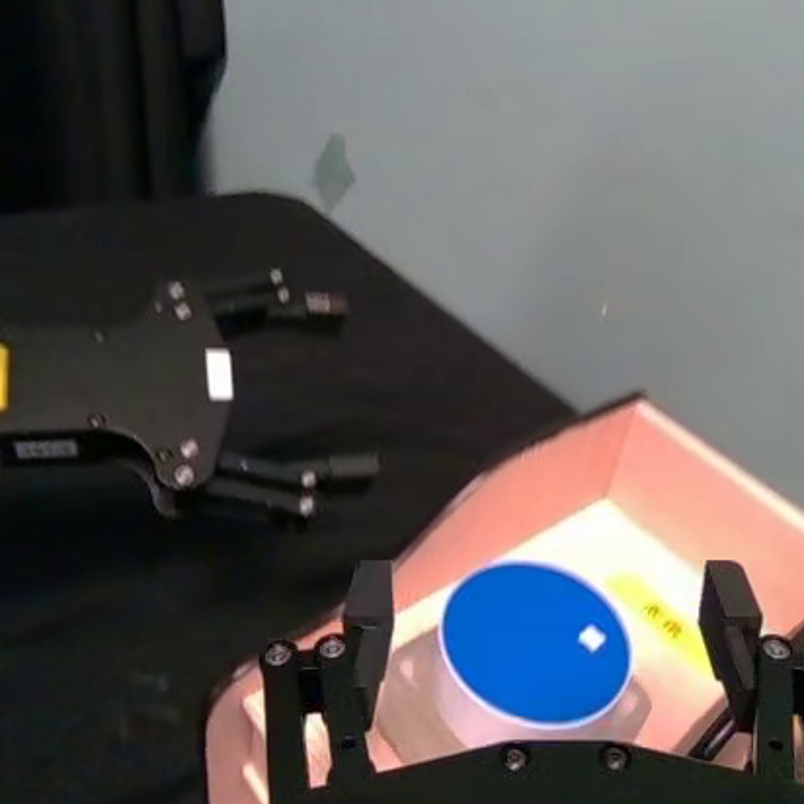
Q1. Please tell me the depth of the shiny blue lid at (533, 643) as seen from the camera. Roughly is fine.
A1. 20 centimetres

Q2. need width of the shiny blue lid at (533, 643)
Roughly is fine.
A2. 5 centimetres

